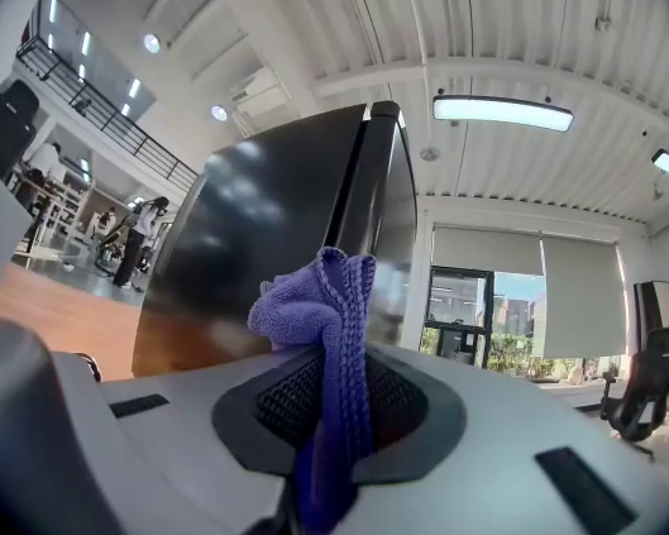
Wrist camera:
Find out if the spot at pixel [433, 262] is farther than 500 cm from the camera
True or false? False.
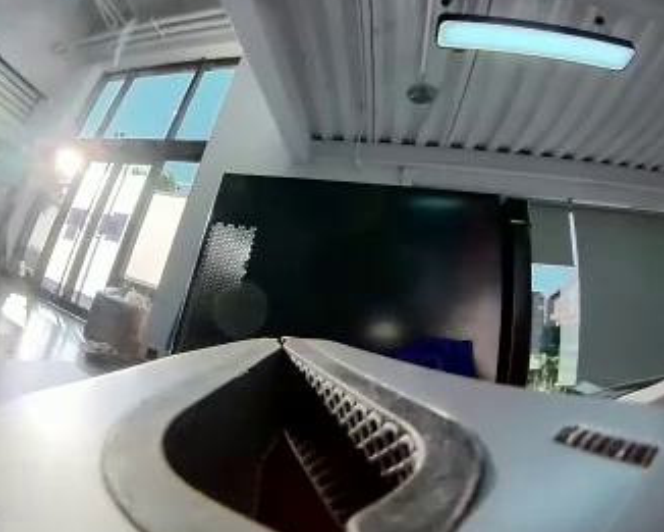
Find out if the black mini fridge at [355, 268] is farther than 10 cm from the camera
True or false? True.
